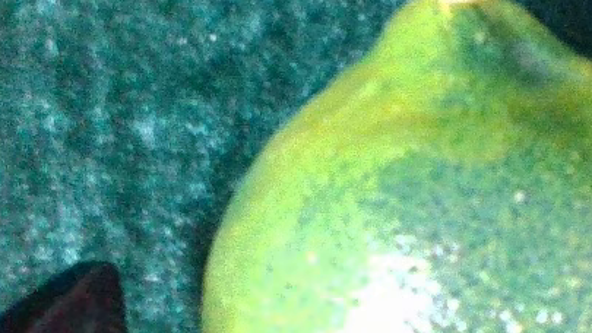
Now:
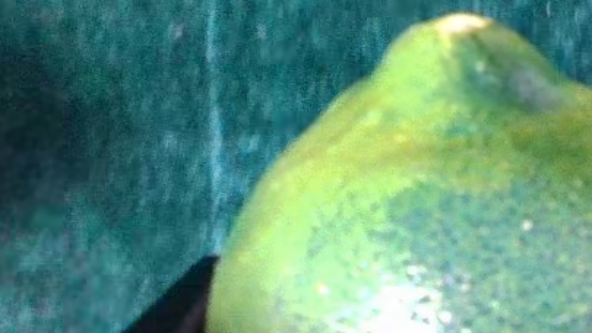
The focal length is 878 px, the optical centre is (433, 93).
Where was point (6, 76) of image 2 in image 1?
out of view
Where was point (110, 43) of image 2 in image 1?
out of view
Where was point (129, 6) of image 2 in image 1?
out of view
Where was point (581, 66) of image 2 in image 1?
out of view
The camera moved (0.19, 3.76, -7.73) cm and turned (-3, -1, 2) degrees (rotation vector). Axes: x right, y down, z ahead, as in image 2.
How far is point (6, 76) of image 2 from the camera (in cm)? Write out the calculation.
Same point in image 1: out of view, so can't triangulate
Estimated depth ≈ 22.4 cm
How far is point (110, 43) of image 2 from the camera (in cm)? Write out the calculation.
Same point in image 1: out of view, so can't triangulate
Estimated depth ≈ 21.9 cm
